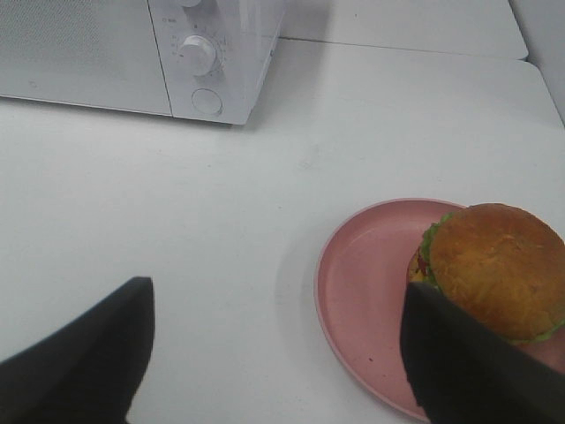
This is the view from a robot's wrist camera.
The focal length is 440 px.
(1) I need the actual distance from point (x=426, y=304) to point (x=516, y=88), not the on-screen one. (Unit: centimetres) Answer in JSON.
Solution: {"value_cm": 59.3}
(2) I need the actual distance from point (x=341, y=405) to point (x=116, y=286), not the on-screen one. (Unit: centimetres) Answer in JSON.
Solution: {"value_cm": 21.9}
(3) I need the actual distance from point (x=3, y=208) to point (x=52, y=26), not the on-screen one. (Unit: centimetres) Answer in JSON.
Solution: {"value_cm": 19.6}
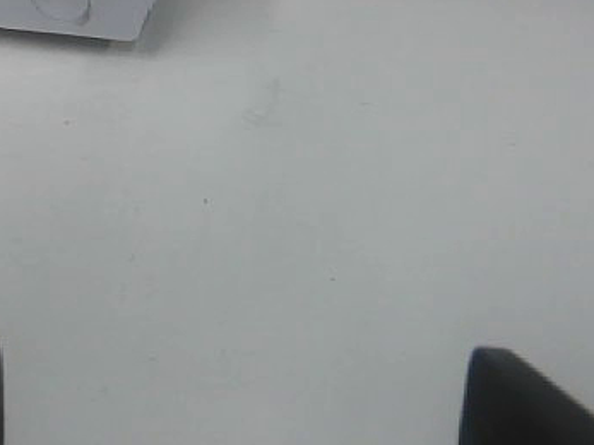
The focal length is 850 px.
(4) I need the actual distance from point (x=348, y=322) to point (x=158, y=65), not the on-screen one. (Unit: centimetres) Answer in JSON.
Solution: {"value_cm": 21.2}
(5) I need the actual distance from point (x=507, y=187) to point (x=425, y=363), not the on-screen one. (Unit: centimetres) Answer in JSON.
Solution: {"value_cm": 12.5}
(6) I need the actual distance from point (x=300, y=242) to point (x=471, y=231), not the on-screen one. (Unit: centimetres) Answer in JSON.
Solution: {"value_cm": 8.9}
